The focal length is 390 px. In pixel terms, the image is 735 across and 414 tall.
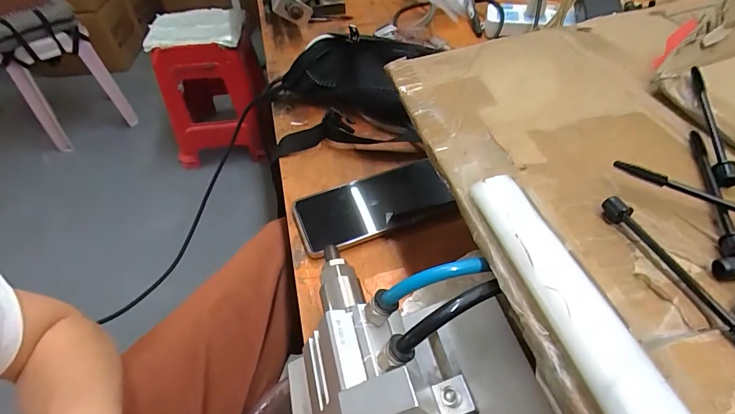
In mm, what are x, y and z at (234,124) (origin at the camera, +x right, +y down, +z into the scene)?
(-526, -325, 1541)

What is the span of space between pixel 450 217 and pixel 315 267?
14.2 cm

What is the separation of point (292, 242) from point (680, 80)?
338 millimetres

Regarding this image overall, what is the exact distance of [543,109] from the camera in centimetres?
27.6

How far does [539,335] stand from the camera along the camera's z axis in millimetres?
171

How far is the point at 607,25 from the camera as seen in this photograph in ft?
1.18

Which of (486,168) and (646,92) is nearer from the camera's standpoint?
(486,168)

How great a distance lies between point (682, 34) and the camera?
0.28 m

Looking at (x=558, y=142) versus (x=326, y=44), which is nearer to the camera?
(x=558, y=142)

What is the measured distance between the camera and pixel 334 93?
50.8 centimetres

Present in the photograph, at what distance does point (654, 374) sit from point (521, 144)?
0.15m

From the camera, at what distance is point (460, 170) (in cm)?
24.0

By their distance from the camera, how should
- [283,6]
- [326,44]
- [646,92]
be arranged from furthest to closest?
[283,6] > [326,44] > [646,92]

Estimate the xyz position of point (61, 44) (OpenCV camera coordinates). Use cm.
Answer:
(-121.3, -64.5, 155.0)

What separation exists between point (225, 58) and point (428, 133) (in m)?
1.28

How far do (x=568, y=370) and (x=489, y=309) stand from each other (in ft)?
0.32

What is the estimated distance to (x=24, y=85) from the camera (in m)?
1.56

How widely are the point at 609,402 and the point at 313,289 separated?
9.88 inches

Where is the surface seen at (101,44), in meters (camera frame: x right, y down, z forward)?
(-1.519, -0.929, 2.232)

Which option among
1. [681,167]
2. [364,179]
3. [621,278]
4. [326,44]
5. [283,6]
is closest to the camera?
[621,278]

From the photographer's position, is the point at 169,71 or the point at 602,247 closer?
the point at 602,247

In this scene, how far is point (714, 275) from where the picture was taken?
0.18 metres

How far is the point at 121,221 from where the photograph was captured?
6.784ft
